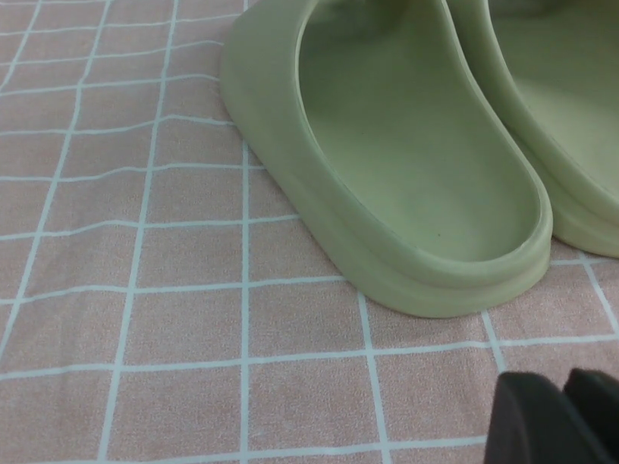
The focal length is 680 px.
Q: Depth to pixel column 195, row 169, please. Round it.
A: 35 centimetres
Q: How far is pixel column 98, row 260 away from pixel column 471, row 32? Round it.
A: 20 centimetres
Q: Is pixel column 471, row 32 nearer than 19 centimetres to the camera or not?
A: no
